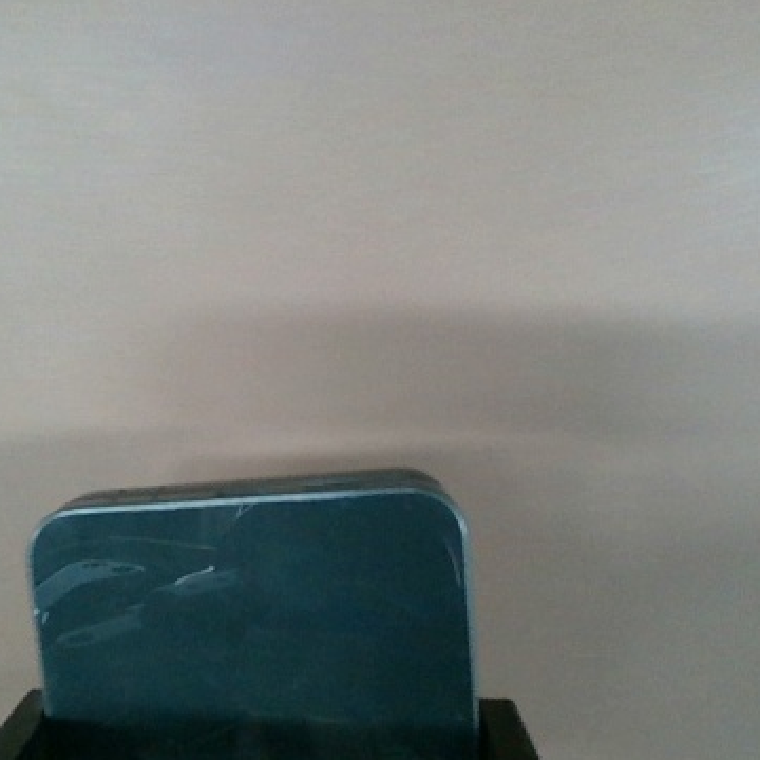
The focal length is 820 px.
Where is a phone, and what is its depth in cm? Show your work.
Location: (258, 638)
Endpoints: (48, 724), (476, 697)
Size in pixels = sqrt((476 - 48)**2 + (724 - 697)**2) = 429 px
Physical size ~ 7.4 cm
Distance = focal length * physical size / size in pixels = 820 * 7.4 / 429 = 14.1 cm
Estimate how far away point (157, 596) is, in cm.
13.8
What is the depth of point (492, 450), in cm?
21.5
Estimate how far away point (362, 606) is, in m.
0.136
